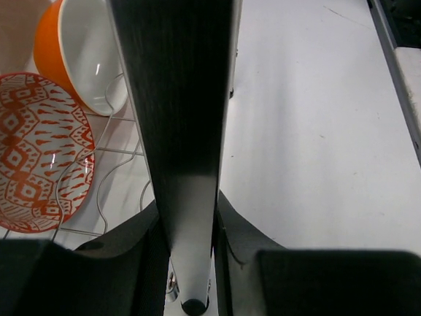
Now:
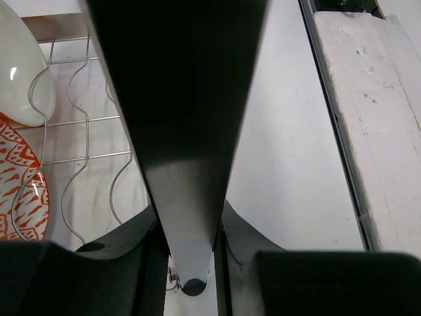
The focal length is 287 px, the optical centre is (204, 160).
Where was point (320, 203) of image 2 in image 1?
[403, 220]
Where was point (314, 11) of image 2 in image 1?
[394, 46]
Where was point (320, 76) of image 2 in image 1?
[401, 104]
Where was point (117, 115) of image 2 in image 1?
hidden
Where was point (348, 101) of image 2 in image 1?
out of view
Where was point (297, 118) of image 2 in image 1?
[378, 139]
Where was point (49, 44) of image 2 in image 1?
hidden
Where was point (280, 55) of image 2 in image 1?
[361, 81]
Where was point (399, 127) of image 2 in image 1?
out of view
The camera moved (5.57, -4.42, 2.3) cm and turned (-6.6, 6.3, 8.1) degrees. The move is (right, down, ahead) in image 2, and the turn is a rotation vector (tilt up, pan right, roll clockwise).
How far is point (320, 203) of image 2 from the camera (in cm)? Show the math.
Match in image 1: (403, 220)
Lens distortion: small
Corrected for the turn = (403, 220) rotated by (6.6, -6.3, -8.1) degrees = (361, 159)
Shift in y = 159 - 203 = -44 px
Pixels from centre = 159 - 160 = -1 px
Depth = (focal length × move down - pixels from centre × move ahead) / shift = (287 × (-4.42) - (-1) × 2.3) / (-44) = (-1268.54 - (-2.3)) / (-44) = -1266.24 / (-44) = 28.8 cm
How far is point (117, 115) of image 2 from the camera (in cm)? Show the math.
Match in image 1: hidden, so can't triangulate
Depth ≈ 32.9 cm
